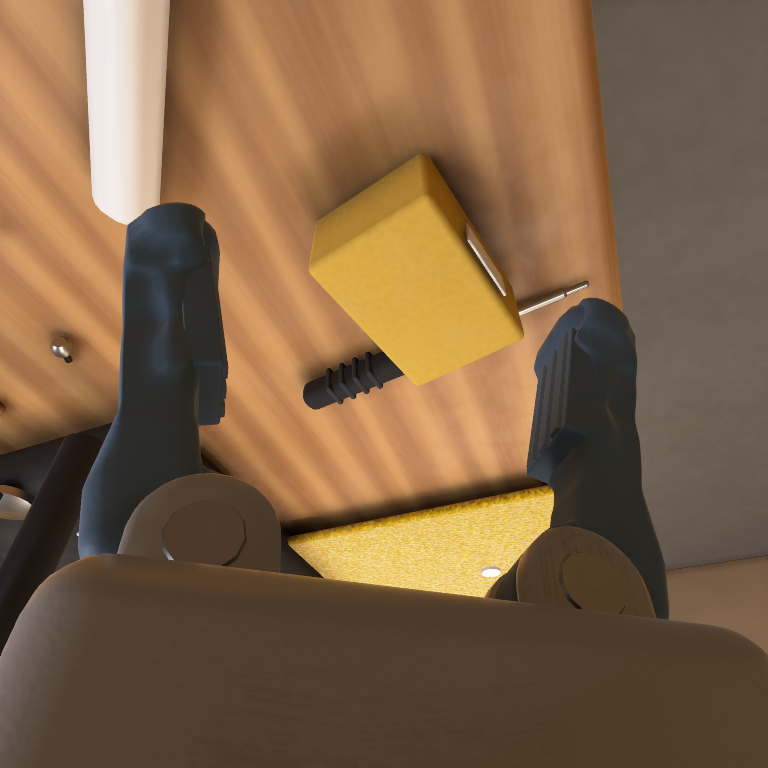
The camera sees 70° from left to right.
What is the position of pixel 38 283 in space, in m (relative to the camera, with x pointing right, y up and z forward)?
(-0.262, 0.076, 0.419)

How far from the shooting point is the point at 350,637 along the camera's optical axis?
0.046 m

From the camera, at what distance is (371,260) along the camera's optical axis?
0.332 m

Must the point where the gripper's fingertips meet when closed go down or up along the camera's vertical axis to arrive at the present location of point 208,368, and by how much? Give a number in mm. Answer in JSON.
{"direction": "down", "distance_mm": 18}

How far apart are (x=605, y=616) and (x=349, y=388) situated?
1.361 ft

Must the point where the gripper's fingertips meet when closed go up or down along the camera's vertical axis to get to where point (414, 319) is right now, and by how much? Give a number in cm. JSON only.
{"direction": "up", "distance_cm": 2.3}

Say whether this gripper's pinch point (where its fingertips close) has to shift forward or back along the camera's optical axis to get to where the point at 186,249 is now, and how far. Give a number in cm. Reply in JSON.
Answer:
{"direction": "back", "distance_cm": 2.4}

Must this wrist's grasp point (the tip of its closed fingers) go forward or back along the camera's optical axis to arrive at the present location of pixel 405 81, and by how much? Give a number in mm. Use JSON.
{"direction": "forward", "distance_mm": 194}

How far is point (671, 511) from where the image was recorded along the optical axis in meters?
2.042

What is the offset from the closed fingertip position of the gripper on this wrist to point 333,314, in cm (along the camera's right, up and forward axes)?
(-4.2, 3.5, 31.8)

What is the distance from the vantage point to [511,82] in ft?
1.035

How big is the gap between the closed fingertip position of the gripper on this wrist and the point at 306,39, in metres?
0.249

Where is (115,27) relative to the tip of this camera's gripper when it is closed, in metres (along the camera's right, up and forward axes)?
(-0.130, 0.151, 0.143)

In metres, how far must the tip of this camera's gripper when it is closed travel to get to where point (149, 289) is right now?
0.050

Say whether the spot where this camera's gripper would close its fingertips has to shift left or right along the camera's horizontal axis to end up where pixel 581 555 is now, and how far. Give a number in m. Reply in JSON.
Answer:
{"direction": "right", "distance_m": 0.025}

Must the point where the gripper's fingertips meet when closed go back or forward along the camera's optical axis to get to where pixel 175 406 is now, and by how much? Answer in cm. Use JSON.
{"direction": "back", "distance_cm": 4.3}

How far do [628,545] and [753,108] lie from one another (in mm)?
1246

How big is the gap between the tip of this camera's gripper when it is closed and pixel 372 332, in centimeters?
25.3

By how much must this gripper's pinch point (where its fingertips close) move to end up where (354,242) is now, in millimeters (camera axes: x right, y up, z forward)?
(-19, 63, 204)

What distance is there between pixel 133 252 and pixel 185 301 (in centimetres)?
1.4
